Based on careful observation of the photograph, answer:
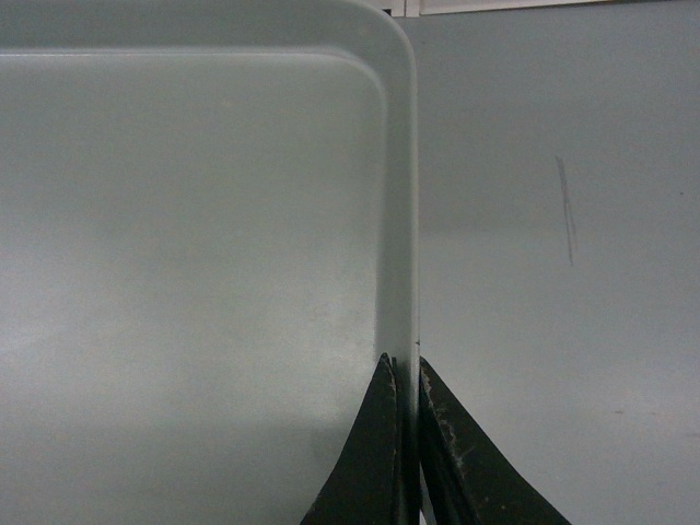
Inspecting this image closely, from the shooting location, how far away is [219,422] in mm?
104

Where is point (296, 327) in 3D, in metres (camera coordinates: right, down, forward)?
(-0.015, 0.015, 0.112)

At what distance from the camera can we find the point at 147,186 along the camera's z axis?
0.129m

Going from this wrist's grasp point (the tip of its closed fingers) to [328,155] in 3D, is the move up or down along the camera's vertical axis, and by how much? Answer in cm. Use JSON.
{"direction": "up", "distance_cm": 5.8}

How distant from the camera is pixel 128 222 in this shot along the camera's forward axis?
0.406ft

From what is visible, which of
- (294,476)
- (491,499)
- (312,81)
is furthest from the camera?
(312,81)

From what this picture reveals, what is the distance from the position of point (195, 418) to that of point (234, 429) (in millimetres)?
10

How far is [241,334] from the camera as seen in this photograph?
0.111 meters

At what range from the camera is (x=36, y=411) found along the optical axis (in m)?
0.106

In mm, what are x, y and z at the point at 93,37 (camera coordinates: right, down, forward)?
(-89, -79, 147)

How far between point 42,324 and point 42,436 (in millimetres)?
28

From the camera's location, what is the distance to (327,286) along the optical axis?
11.6cm

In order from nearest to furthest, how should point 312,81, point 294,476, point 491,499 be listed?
point 491,499 → point 294,476 → point 312,81

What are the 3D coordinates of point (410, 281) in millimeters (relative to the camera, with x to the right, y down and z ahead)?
(13, 3, 104)

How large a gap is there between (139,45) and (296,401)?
0.429ft

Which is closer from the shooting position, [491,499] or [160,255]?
[491,499]

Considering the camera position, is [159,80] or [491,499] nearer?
[491,499]

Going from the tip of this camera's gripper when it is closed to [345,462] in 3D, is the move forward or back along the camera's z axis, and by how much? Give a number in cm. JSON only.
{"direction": "back", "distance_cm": 3.4}

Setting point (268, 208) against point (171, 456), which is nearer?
point (171, 456)

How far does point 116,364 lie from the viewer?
0.109 metres

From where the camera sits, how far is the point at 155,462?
101 millimetres

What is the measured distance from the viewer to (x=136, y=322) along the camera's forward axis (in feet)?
0.370

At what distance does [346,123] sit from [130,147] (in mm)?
67

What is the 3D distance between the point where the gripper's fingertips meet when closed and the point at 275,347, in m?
0.031

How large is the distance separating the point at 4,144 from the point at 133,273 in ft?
0.222

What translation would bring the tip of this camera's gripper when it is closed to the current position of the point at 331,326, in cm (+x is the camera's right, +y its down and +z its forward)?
(-1.5, -0.9, 1.0)
